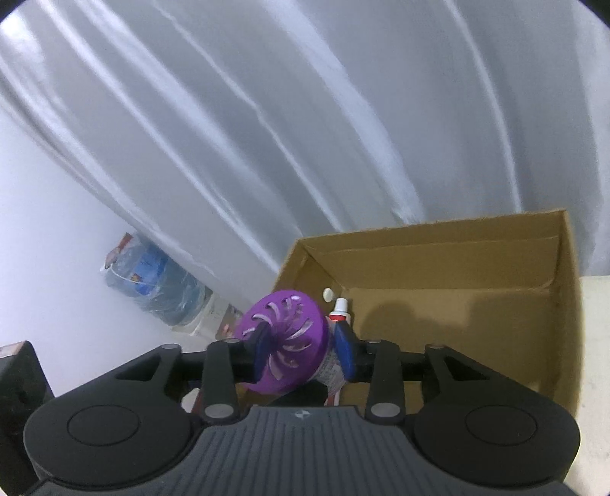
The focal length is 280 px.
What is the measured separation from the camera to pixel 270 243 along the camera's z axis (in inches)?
23.58

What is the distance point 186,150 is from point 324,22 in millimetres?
339

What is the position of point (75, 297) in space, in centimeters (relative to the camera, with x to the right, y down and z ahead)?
(-86.1, 15.0, 83.8)

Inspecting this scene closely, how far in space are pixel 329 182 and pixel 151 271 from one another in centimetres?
79.3

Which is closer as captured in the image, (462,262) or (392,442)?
(392,442)

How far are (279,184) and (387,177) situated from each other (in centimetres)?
21.4

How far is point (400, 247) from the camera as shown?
0.281 metres

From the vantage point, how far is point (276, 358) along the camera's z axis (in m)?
0.127

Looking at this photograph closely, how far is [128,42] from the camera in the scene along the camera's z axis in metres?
0.313

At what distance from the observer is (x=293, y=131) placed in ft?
1.284

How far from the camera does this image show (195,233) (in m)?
0.680

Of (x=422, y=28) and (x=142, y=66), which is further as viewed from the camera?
(x=142, y=66)

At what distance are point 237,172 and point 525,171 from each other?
0.459m

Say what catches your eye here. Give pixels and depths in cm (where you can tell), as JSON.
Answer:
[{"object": "blue water jug", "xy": [153, 274]}, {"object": "tube", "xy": [339, 309], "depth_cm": 35.6}]

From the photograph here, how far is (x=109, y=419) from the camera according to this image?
0.148ft

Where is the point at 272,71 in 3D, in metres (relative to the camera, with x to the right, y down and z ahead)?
(-0.034, -0.240, 0.309)

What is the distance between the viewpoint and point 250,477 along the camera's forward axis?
0.122ft

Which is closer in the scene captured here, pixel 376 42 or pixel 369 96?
pixel 376 42
